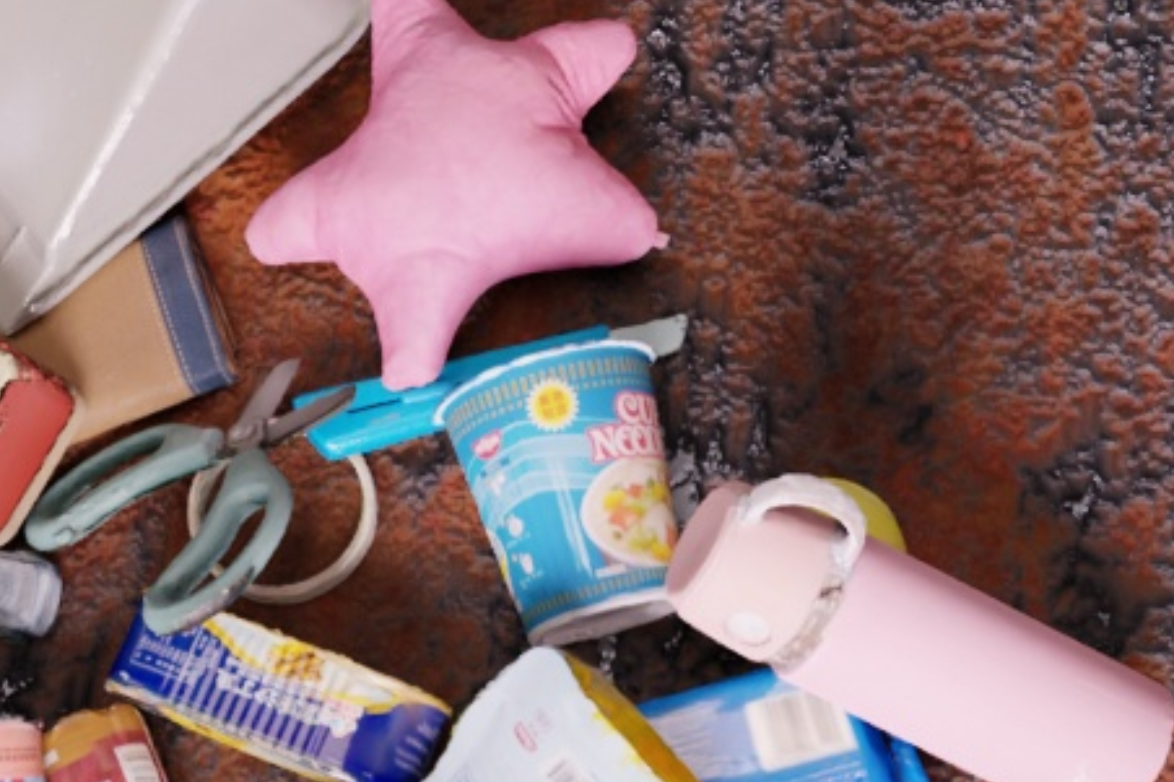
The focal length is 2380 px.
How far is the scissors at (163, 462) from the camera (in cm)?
103.1
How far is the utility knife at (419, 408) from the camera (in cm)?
105.9
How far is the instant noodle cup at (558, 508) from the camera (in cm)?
101.0
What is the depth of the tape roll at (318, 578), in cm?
107.4
